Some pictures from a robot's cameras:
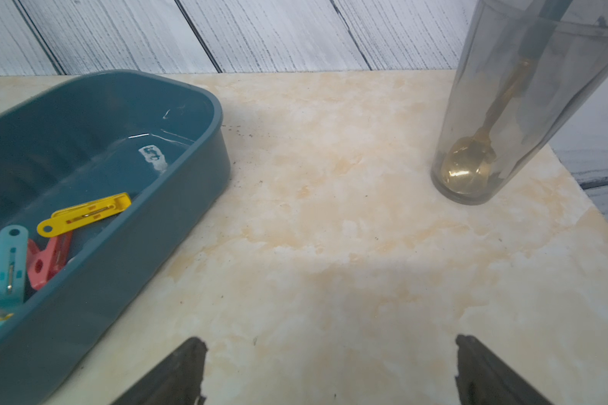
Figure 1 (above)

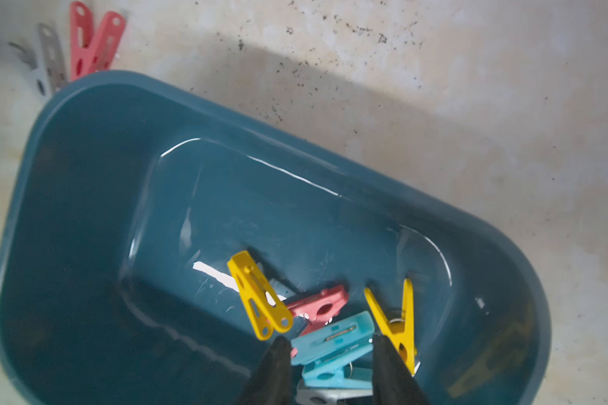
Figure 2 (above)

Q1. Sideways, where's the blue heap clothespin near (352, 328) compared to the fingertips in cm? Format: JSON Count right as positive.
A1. {"right_cm": 1.2}

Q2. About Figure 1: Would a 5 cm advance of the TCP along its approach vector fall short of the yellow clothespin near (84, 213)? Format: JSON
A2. {"answer": true}

